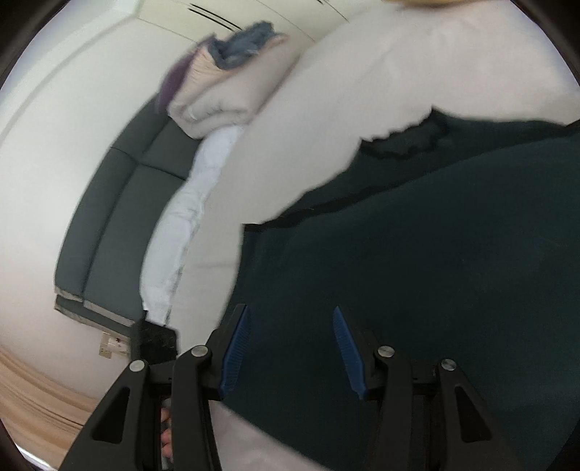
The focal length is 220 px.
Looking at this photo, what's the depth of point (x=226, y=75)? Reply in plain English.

Estimated at 28.6 in.

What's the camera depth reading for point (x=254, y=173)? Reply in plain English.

Roughly 19.2 in from the viewpoint.

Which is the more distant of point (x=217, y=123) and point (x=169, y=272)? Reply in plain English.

Point (x=217, y=123) is farther.

